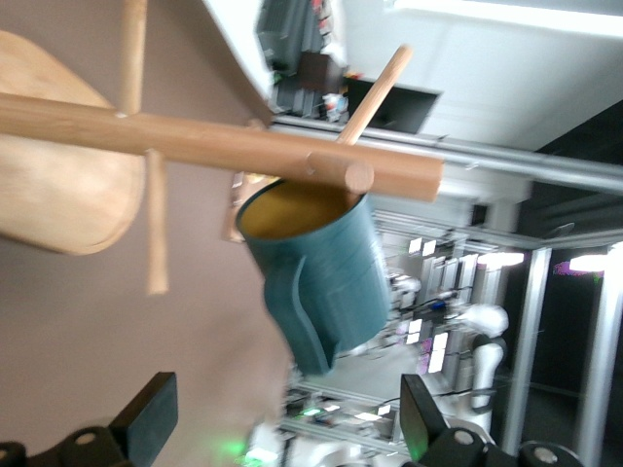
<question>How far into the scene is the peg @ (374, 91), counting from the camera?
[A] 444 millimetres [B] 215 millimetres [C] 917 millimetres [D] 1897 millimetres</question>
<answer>B</answer>
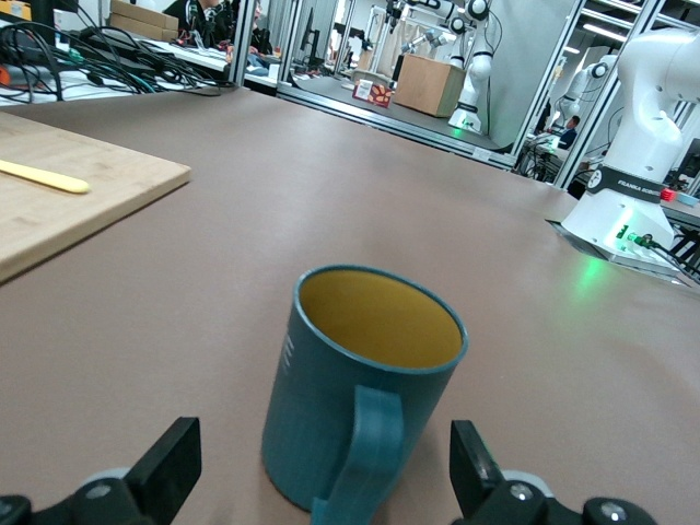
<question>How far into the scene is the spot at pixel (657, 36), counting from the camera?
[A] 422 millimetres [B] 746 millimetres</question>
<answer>B</answer>
